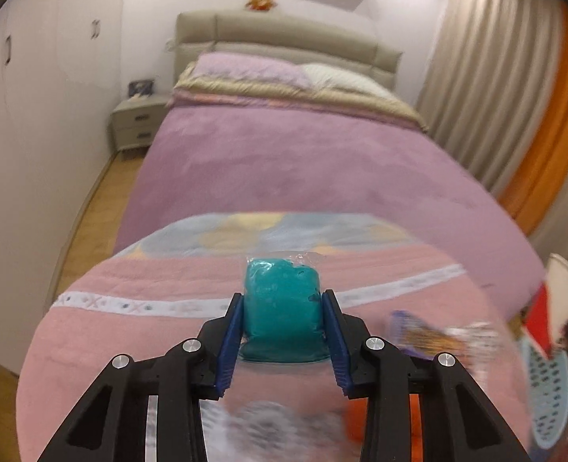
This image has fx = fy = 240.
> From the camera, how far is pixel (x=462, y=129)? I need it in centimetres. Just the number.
155.5
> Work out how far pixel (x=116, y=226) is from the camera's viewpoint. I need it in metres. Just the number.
1.117
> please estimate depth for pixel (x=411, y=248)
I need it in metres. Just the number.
0.280
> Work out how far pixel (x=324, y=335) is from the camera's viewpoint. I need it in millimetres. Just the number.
102
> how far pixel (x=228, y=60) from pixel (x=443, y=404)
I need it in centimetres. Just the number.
157.1
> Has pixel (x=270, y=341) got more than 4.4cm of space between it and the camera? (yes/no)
yes
